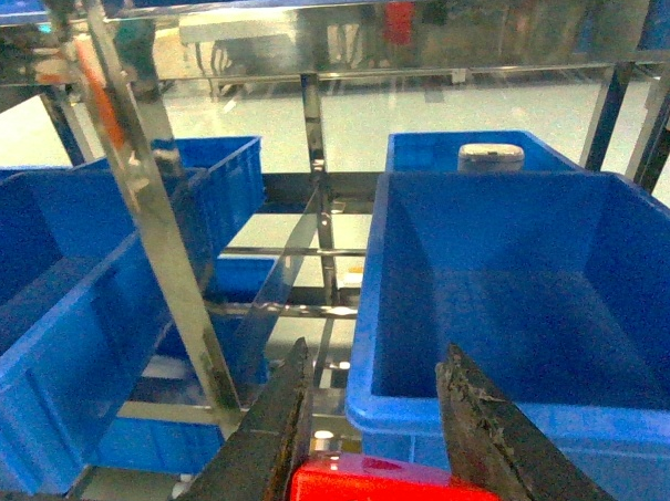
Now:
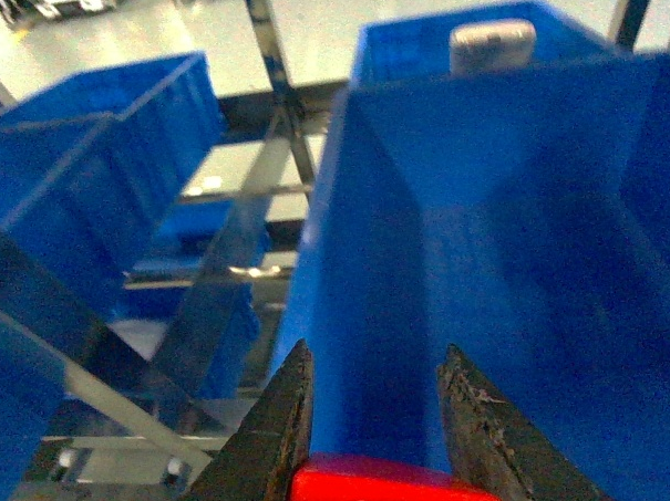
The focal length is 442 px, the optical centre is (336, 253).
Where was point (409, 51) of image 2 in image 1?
[424, 156]
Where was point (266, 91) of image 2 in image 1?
[305, 173]
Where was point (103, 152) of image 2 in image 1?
[194, 196]
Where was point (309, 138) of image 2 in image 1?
[332, 216]
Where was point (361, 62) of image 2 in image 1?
[392, 158]
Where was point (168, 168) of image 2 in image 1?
[225, 222]
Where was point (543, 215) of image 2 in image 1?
[527, 283]
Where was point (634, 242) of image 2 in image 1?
[594, 307]
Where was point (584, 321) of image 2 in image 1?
[555, 355]
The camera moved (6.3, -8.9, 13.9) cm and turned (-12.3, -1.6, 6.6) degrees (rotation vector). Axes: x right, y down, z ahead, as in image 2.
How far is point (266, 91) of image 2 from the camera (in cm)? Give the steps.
Same point in image 1: (305, 173)
Lens distortion: small
Without the rotation = (305, 173) rotated by (12.3, 1.6, -6.6) degrees = (301, 74)
Disparity in x = 301 - 266 = 35 px
Pixels from centre = 301 - 336 = -35 px
Depth = (focal length * move right - pixels from centre * move ahead) / disparity = (442 * 6.3 - (-35) * 13.9) / 35 = (2784.6 - (-486.5)) / 35 = 3271.1 / 35 = 93.5 cm
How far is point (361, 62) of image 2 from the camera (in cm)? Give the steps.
Same point in image 1: (392, 158)
Lens distortion: small
Without the rotation = (392, 158) rotated by (12.3, 1.6, -6.6) degrees = (391, 45)
Disparity in x = 391 - 361 = 30 px
Pixels from centre = 391 - 336 = 55 px
Depth = (focal length * move right - pixels from centre * move ahead) / disparity = (442 * 6.3 - 55 * 13.9) / 30 = (2784.6 - 764.5) / 30 = 2020.1 / 30 = 67.3 cm
